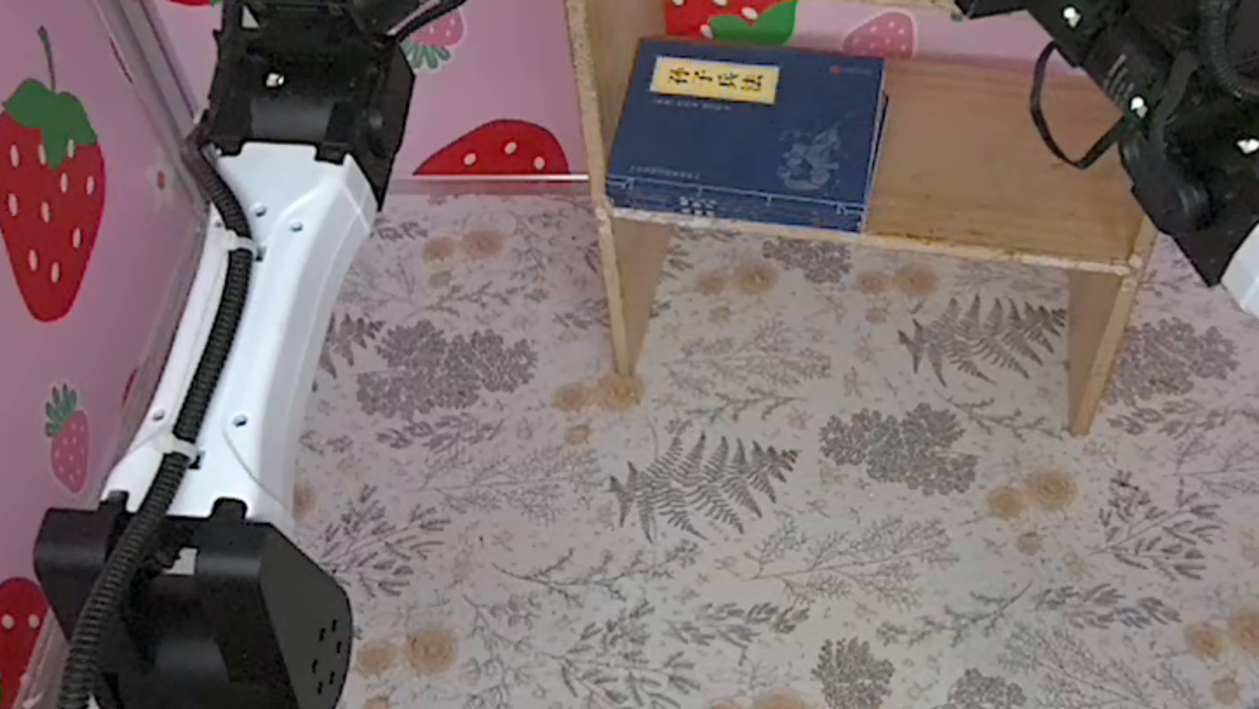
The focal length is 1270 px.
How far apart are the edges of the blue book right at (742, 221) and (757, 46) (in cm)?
13.8
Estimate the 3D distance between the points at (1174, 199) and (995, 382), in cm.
52.8
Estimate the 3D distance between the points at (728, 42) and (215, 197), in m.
0.664
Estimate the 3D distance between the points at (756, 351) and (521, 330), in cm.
21.2
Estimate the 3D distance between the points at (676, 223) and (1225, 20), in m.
0.466
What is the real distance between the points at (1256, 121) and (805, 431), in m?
0.545
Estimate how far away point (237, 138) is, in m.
0.584
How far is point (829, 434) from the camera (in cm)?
106.4
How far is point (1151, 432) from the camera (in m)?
1.067
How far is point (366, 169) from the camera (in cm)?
60.3
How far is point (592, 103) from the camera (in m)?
0.860
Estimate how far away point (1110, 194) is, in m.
0.946
